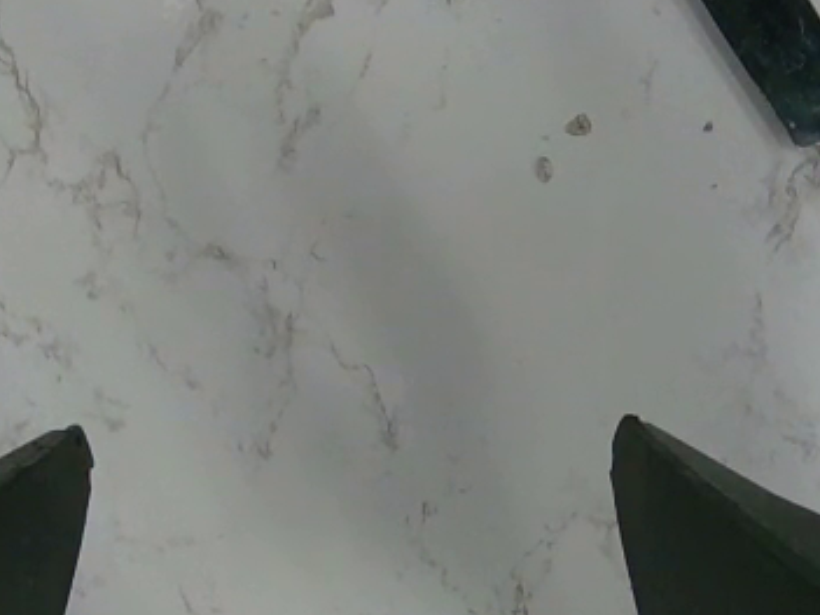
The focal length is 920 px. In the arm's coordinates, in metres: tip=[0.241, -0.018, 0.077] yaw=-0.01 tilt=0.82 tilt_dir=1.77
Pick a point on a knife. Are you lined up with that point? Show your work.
Knife: at (760, 10)
Going straight down, the gripper lands at: (413, 386)
Offset right in the picture ~ 0.073 m
Offset up in the picture ~ 0.081 m
Picture right, in the arm's axes = (cos(yaw), sin(yaw)) = (cos(-0.01), sin(-0.01)) = (1.000, -0.010)
Picture up, in the arm's axes = (-sin(yaw), cos(yaw)) = (0.010, 1.000)
Move = offset right * picture right + offset up * picture up = 0.073 * (1.000, -0.010) + 0.081 * (0.010, 1.000) = (0.074, 0.080) m
Goal = tip + move = (0.241, -0.018) + (0.074, 0.080) = (0.315, 0.062) m
Length of the move = sqrt(0.074**2 + 0.080**2) = 0.109 m
Lined up (within 0.02 m)? 0.109 >= 0.02, so no
